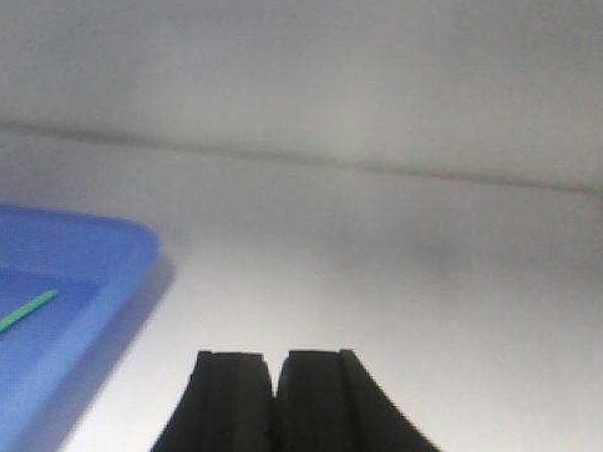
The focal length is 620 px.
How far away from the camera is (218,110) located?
506mm

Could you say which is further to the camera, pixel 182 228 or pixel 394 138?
pixel 394 138

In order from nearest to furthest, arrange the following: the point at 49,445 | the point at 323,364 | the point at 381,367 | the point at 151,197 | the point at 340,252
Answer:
the point at 323,364 < the point at 49,445 < the point at 381,367 < the point at 340,252 < the point at 151,197

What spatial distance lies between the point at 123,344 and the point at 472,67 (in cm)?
31.2

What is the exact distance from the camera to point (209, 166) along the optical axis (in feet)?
1.576

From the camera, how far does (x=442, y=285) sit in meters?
0.355

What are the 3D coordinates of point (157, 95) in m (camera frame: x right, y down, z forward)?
(-0.120, -0.109, 0.511)

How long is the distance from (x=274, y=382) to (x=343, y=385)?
201 millimetres

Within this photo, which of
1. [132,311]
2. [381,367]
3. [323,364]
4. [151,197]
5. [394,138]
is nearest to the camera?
[323,364]

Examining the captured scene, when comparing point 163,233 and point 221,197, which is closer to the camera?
point 163,233

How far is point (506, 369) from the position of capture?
11.73 inches

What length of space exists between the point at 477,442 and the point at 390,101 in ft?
0.933

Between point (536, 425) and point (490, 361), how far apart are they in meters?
0.040

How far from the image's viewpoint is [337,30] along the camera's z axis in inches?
18.06

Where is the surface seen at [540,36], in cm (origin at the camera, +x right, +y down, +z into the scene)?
(16.3, -13.0, 43.5)

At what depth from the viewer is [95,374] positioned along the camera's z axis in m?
0.274

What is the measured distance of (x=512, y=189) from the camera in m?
0.463

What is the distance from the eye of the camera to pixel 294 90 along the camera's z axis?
0.486 metres

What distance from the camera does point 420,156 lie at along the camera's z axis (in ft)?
1.614

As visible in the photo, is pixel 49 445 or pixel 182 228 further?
pixel 182 228

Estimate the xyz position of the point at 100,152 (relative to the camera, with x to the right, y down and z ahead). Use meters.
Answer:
(-0.162, -0.059, 0.492)

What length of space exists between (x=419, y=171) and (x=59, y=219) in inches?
10.98

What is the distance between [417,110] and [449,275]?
162 mm
